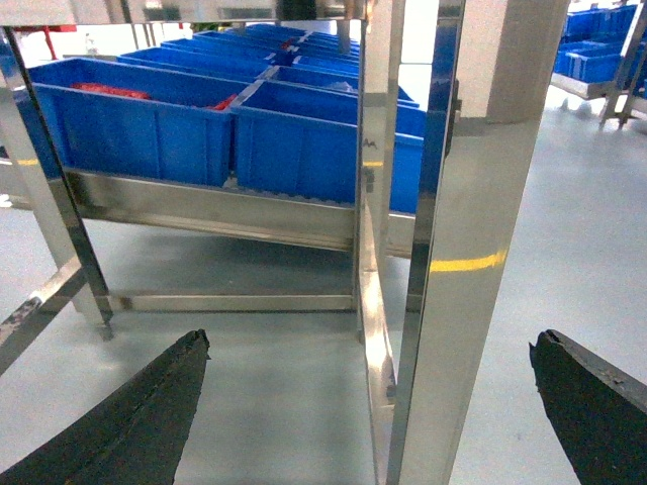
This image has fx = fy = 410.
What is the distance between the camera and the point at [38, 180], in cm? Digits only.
70.7
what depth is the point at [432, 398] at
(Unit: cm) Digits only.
24.9
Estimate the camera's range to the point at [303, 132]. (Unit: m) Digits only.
0.828
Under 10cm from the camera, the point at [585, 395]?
yes
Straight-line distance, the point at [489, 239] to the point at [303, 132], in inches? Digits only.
27.3
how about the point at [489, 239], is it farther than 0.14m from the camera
yes
